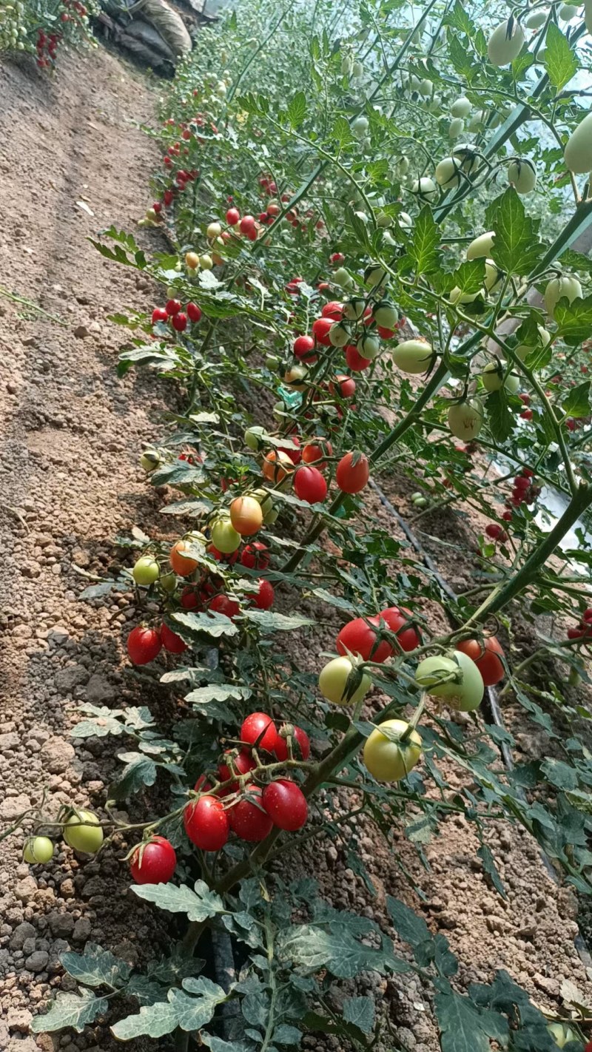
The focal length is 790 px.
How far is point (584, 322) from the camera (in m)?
0.51
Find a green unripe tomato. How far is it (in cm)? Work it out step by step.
Pixel: (391, 752)
Opposite edges: (377, 780), (407, 723)
Apparent size = √((407 - 377)² + (780 - 723)²) = 64 px
True size ≈ 3.9 cm
Distance from the camera = focal length · true size / apparent size = 790 · 3.9 / 64 = 48.1 cm
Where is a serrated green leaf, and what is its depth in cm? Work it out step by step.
Pixel: (334, 952)
Opposite edges: (277, 939), (408, 968)
Apparent size = √((408 - 277)² + (968 - 939)²) = 134 px
True size ≈ 8.7 cm
Distance from the camera = focal length · true size / apparent size = 790 · 8.7 / 134 = 51.3 cm
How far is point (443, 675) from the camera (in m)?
0.47
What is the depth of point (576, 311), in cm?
50.2
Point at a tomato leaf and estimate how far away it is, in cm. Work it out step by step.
Pixel: (174, 1011)
Opposite edges: (114, 1035), (224, 991)
Apparent size = √((224 - 114)² + (1035 - 991)²) = 118 px
True size ≈ 7.6 cm
Distance from the camera = focal length · true size / apparent size = 790 · 7.6 / 118 = 50.9 cm
